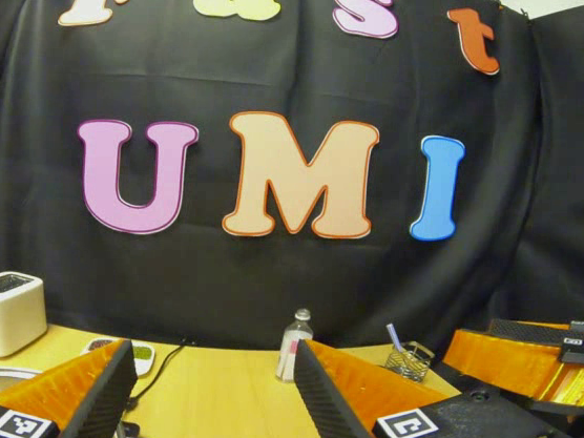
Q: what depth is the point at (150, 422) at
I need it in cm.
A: 42.3cm
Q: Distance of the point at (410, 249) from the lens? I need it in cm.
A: 81.4cm
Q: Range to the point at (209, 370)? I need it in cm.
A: 63.9cm
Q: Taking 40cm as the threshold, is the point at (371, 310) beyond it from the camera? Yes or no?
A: Yes
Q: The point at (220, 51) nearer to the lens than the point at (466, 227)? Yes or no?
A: Yes
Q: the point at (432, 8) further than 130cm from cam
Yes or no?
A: No
